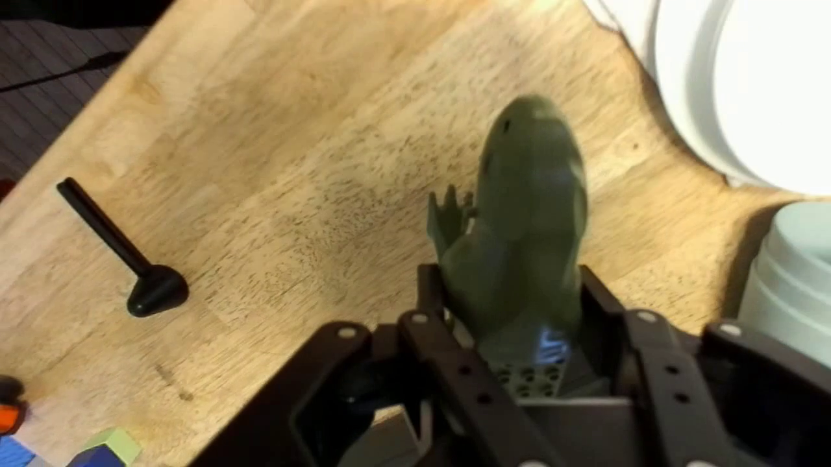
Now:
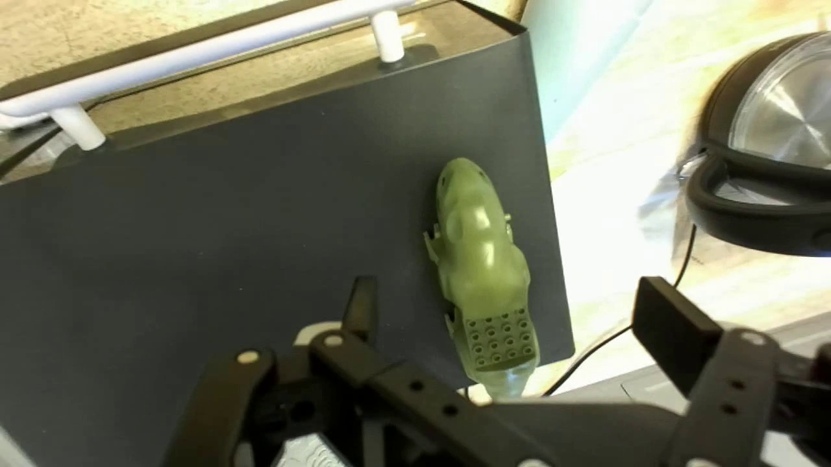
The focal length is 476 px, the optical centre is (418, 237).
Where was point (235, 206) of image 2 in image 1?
out of view
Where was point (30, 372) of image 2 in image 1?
out of view
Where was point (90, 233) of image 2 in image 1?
out of view
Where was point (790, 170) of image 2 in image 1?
out of view
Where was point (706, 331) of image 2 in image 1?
on the gripper
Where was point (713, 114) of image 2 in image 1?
out of view
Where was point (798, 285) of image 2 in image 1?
out of view
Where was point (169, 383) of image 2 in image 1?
out of view
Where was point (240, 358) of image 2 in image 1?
on the gripper
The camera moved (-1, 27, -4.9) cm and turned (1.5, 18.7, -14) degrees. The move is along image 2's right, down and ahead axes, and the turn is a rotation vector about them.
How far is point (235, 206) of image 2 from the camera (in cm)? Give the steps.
Match in image 1: out of view, so can't triangulate
Depth: about 24.3 cm
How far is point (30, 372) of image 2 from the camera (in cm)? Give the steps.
Match in image 1: out of view, so can't triangulate
Depth: about 27.3 cm
